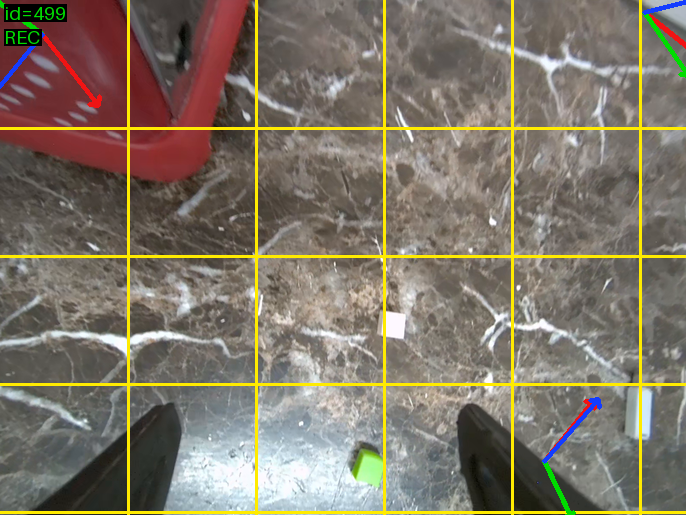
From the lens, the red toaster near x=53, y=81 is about 9.6 cm away.
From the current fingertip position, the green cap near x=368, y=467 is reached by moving 3.7 cm right, 12.1 cm down and 5.3 cm forward.
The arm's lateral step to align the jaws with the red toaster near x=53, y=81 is 8.7 cm left.
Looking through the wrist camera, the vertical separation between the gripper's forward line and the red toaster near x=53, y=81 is 9.4 cm up.
